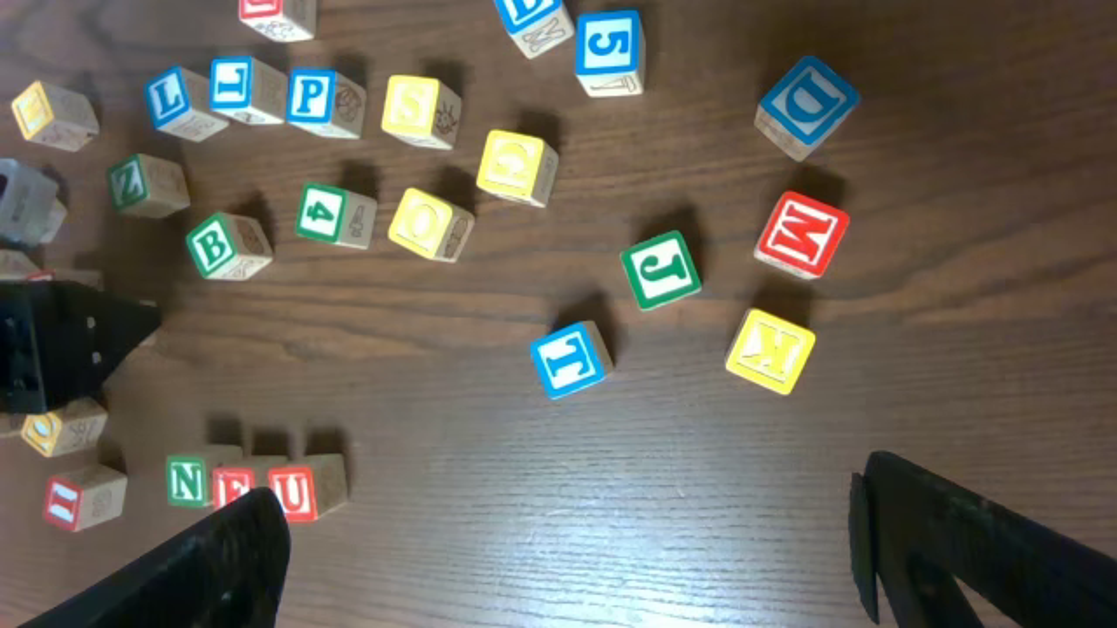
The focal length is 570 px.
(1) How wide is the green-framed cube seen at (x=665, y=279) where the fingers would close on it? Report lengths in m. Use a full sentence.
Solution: The true width of the green-framed cube seen at (x=665, y=279) is 0.030 metres.
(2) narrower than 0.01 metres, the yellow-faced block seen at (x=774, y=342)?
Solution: Nope
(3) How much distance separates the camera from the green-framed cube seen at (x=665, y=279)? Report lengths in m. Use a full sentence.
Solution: The camera sees the green-framed cube seen at (x=665, y=279) at a depth of 0.263 metres.
